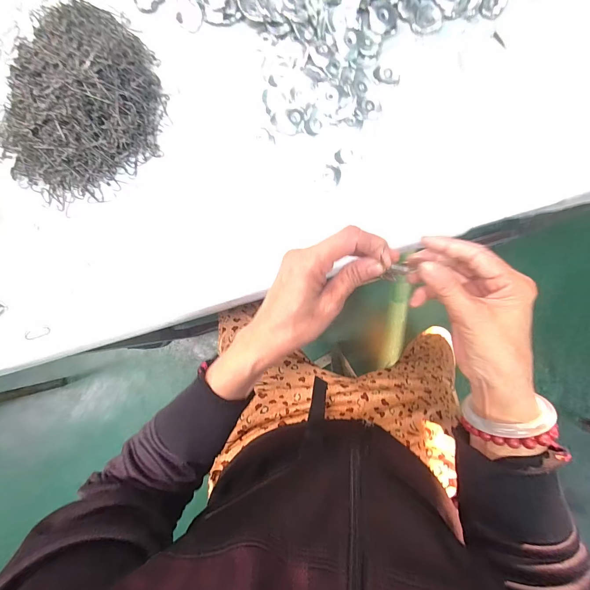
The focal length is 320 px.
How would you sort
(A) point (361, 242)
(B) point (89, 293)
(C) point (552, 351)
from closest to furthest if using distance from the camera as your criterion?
(A) point (361, 242) → (B) point (89, 293) → (C) point (552, 351)

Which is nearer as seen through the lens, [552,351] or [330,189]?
[330,189]

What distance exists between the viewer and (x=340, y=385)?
496 millimetres

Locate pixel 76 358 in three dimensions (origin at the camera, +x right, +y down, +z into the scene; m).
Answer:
(-0.871, 0.255, 1.257)

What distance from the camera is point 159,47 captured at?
43.7cm

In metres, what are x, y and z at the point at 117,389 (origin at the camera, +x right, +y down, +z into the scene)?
(-0.692, 0.370, 1.229)

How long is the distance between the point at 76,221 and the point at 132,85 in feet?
0.637

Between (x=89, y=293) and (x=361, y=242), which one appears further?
(x=89, y=293)

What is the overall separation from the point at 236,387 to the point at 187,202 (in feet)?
0.930

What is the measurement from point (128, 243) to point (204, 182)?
13.5 centimetres

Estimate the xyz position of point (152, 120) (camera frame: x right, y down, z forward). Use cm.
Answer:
(-19.1, -23.4, 42.3)

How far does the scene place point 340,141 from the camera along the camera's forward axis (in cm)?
40.6

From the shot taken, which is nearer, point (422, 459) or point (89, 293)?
point (422, 459)

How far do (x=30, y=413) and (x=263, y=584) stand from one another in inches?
64.66

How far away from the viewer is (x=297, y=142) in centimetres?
41.3

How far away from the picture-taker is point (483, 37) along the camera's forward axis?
1.320 ft

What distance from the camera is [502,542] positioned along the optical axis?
26.4 centimetres

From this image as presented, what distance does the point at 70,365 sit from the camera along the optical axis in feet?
4.124

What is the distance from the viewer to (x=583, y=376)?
109.3cm

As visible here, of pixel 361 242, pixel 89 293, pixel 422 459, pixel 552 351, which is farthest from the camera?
pixel 552 351

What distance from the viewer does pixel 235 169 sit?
0.423 meters

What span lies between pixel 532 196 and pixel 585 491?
1313 mm

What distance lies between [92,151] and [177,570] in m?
0.453
